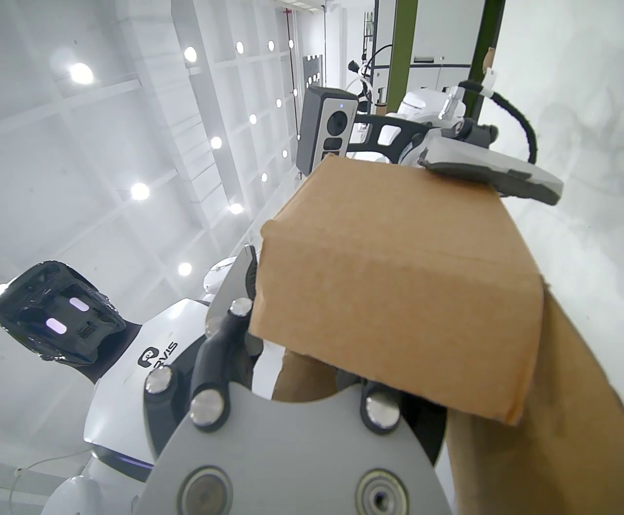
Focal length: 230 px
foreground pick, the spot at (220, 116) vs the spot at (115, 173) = The spot at (115, 173)
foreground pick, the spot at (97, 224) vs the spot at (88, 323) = The spot at (88, 323)
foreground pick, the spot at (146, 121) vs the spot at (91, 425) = The spot at (91, 425)
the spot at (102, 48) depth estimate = 9.2 feet
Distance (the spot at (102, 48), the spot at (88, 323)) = 14.0 feet
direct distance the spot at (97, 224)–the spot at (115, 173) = 2.6 feet
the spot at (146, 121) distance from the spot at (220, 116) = 4.5 feet
